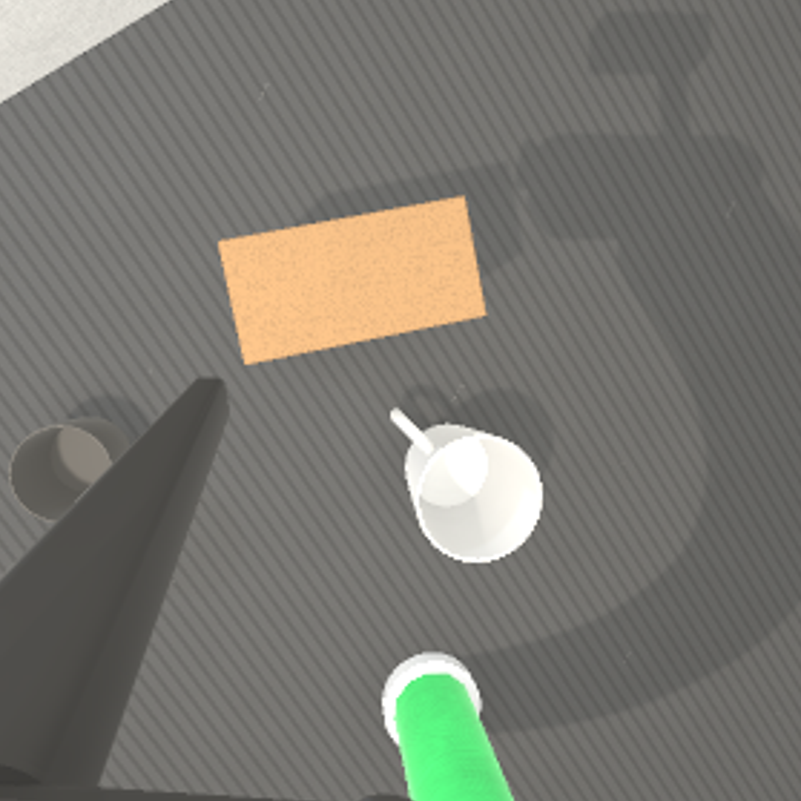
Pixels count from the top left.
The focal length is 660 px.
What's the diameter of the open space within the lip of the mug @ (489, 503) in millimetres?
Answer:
approximately 92 millimeters
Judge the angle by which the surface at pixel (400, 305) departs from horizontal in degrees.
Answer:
approximately 0 deg
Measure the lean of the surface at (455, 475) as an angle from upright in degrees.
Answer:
approximately 90 deg
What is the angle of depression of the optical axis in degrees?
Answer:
approximately 79 deg
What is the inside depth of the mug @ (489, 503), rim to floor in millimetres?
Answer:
approximately 111 millimeters
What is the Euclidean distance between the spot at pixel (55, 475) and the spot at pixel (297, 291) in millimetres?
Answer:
approximately 328 millimeters
